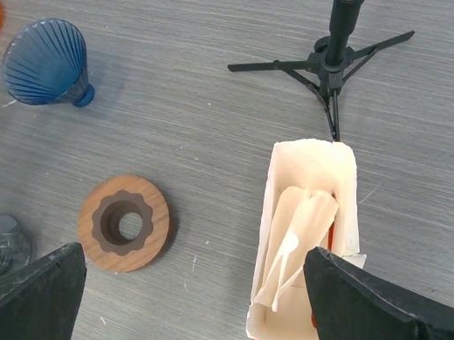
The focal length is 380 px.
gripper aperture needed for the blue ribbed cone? 3.2 in
